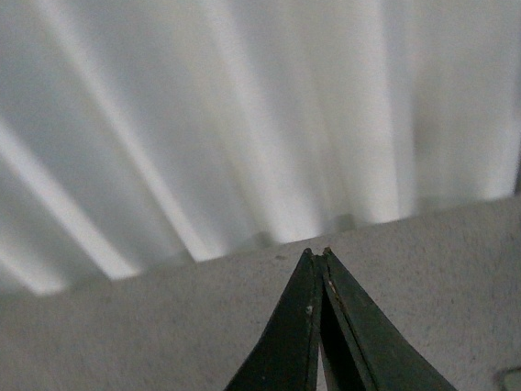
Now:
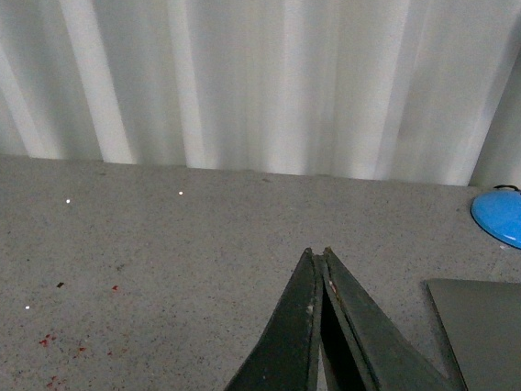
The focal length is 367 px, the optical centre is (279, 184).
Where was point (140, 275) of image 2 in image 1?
out of view
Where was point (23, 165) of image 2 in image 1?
[29, 309]
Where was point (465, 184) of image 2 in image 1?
[511, 195]
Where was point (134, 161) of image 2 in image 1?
[139, 273]
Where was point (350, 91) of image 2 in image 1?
[343, 138]
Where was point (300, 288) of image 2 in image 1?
on the gripper
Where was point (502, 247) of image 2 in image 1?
out of view
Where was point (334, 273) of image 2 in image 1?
on the gripper
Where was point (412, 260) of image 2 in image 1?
[474, 340]
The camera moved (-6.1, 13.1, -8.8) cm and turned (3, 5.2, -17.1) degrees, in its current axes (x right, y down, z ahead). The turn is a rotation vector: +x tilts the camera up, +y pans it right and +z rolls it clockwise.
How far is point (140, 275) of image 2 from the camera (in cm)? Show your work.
Match in image 1: out of view, so can't triangulate
Estimated depth ~ 42.5 cm
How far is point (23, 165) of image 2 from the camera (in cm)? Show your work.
Match in image 1: (29, 309)
Lens distortion: small
Without the rotation = (29, 309) rotated by (-3, -5.2, 17.1) degrees = (-59, 249)
Shift in y = 249 - 165 = 84 px
Pixels from centre = 249 - 184 = 65 px
Depth = (focal length * move down - pixels from centre * move ahead) / shift = (367 * 13.1 - 65 * (-8.8)) / 84 = (4807.7 - (-572)) / 84 = 5379.7 / 84 = 64.0 cm
